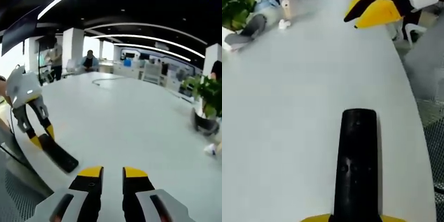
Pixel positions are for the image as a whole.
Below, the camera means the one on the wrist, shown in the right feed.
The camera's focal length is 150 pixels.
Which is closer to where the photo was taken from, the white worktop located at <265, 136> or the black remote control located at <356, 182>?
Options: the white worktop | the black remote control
the black remote control
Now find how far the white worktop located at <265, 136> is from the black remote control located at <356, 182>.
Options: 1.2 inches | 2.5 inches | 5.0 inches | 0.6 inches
5.0 inches
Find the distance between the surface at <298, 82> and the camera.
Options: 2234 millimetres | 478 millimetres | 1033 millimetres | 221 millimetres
221 millimetres
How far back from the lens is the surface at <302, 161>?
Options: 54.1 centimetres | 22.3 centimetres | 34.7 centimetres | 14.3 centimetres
14.3 centimetres
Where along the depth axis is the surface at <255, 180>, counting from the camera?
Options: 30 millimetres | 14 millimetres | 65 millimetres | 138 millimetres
138 millimetres
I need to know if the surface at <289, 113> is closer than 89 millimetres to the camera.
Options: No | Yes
No
